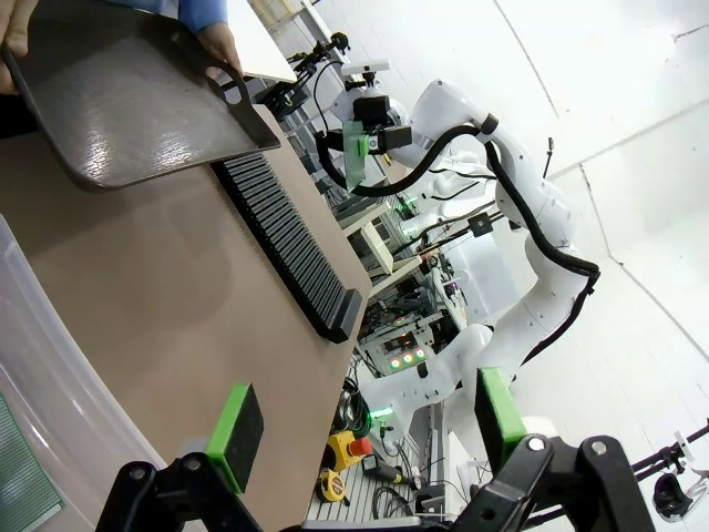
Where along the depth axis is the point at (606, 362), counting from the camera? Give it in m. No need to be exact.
3.09 m
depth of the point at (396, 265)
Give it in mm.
2401 mm
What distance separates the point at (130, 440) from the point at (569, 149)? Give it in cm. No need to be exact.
472 cm
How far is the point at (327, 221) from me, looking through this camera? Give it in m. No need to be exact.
1.04 m
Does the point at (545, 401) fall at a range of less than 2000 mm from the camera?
no
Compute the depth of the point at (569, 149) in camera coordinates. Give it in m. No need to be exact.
3.90 m
